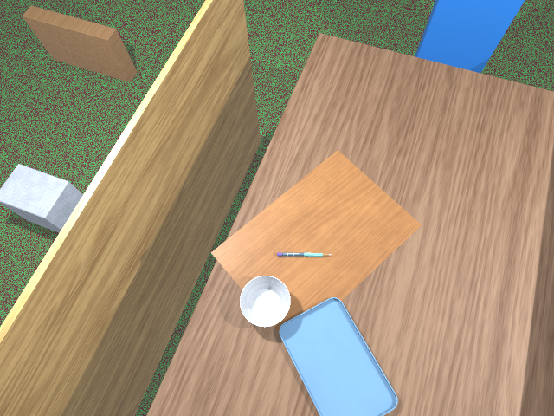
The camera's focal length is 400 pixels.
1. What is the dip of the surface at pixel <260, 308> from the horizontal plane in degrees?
0
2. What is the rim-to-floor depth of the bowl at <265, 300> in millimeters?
41
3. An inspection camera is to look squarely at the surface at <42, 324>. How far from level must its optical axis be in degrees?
0
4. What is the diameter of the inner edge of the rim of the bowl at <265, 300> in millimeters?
124
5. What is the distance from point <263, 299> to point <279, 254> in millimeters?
127
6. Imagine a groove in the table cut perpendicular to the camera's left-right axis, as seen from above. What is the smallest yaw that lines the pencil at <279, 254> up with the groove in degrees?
85
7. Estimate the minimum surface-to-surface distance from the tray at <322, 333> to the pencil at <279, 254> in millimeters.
113
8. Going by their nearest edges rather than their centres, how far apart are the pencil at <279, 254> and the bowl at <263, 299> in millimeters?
77
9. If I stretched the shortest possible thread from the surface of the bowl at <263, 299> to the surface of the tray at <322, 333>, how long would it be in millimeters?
19
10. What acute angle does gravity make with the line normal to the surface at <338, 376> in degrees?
0
